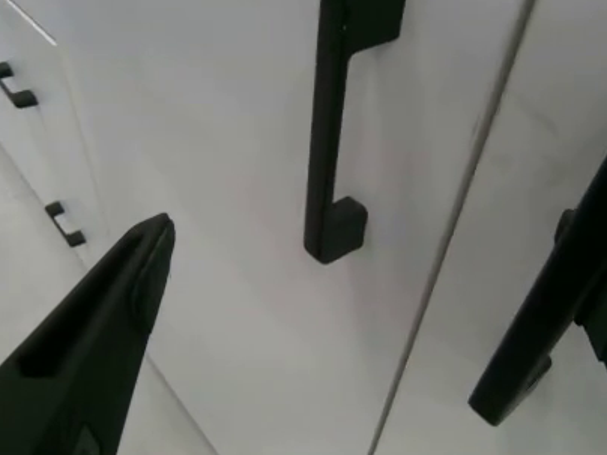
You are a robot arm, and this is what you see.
Q: Please report the distance between the lens and the spot at (x=184, y=254).
[A] 10 cm [B] 34 cm [C] 65 cm [D] 18 cm
A: B
Q: Camera-to-spot at (x=108, y=406) range?
[A] 4 cm [B] 18 cm [C] 9 cm [D] 37 cm
A: C
Q: Give the 3D distance separating the spot at (x=5, y=170) and the spot at (x=514, y=239).
[A] 74 cm [B] 211 cm [C] 125 cm
A: C
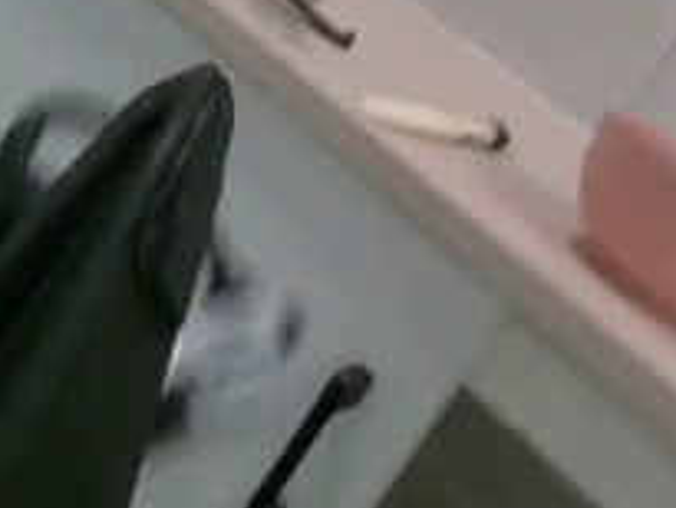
Q: Please report the distance between the lens and the spot at (x=173, y=506).
[A] 16 cm [B] 60 cm [C] 115 cm [D] 31 cm
A: B
Q: Camera-to-spot at (x=585, y=430) range?
[A] 91 cm [B] 47 cm
A: B
Q: Give the 3D distance separating the spot at (x=239, y=503) and the spot at (x=565, y=282).
[A] 20 cm [B] 42 cm [C] 185 cm [D] 88 cm
A: A
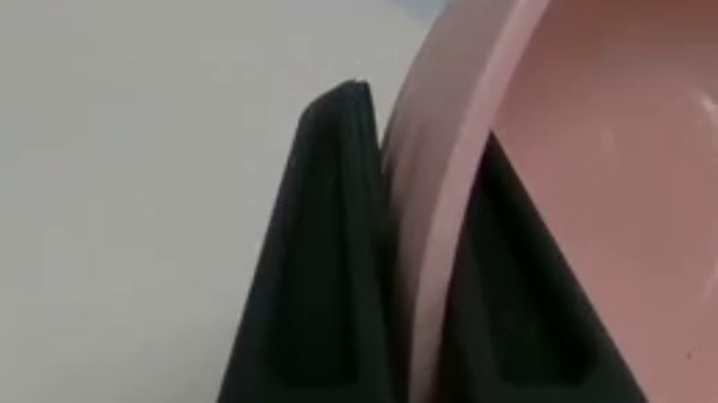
Q: Please report the distance between the lens and the spot at (x=197, y=12).
[A] 142 cm [B] 77 cm [C] 41 cm [D] 22 cm
A: B
Q: Camera-to-spot at (x=589, y=247) range?
[A] 34 cm [B] 8 cm [C] 4 cm [D] 16 cm
A: D
Q: Give the 3D distance separating the spot at (x=622, y=131) and the spot at (x=131, y=78).
[A] 120 cm [B] 257 cm [C] 56 cm [D] 26 cm
A: C
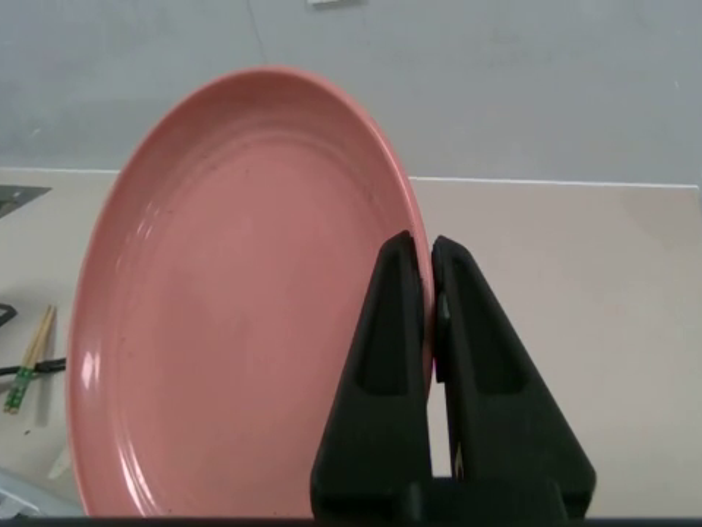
Q: Please report the distance between the lens and the spot at (x=193, y=258).
[A] 26 cm [B] 18 cm
A: B
Q: Camera-to-spot at (x=484, y=76) range?
[A] 63 cm [B] 34 cm
A: A
Q: Give the 3D distance separating the spot at (x=193, y=258) and the spot at (x=440, y=47).
[A] 56 cm [B] 24 cm [C] 37 cm [D] 86 cm
A: A
